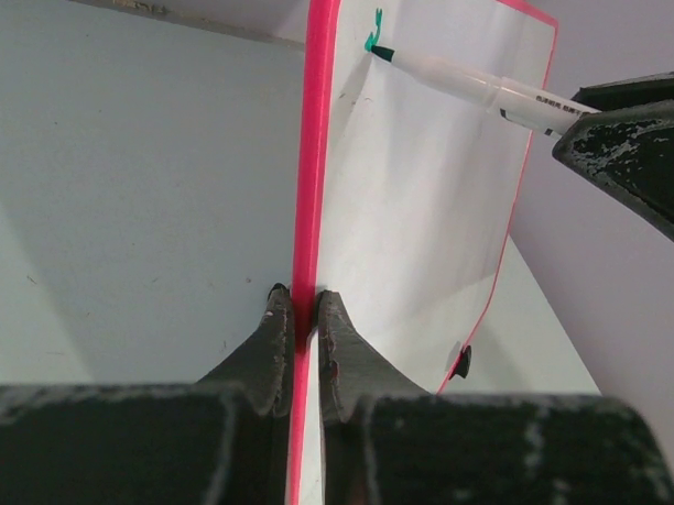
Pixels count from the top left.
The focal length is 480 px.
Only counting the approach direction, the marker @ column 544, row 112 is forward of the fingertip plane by 1.0 inches.
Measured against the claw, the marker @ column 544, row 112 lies right.
